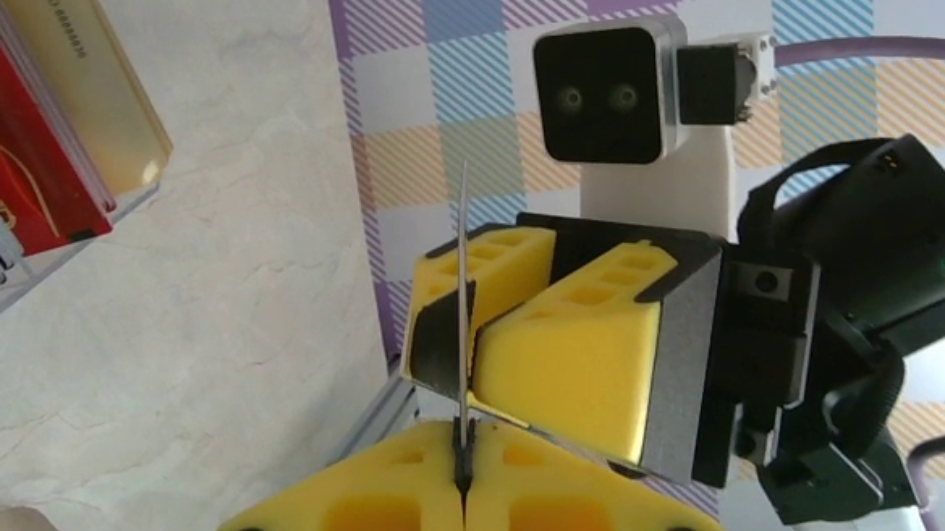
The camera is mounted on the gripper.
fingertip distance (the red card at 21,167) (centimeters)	21
